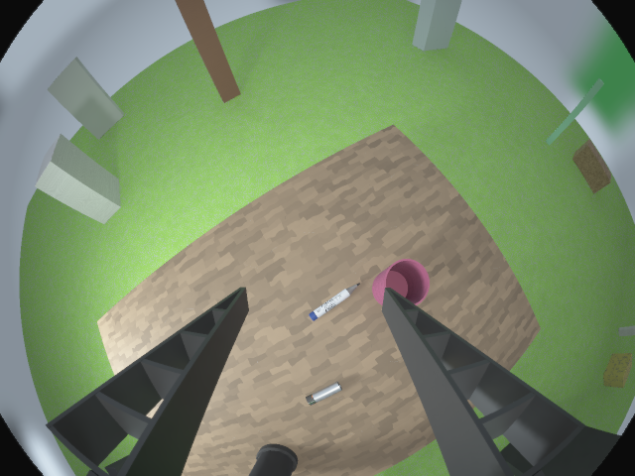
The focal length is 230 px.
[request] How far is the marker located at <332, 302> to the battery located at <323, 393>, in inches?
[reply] roughly 7.1 inches
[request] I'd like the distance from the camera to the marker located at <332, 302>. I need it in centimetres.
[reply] roughly 40.9 centimetres
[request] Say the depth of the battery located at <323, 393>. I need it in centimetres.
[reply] roughly 35.4 centimetres
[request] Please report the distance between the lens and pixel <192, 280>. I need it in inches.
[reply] roughly 18.0 inches
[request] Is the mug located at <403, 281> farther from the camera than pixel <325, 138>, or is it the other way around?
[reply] pixel <325, 138>
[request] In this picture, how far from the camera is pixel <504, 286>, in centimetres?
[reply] roughly 39.9 centimetres
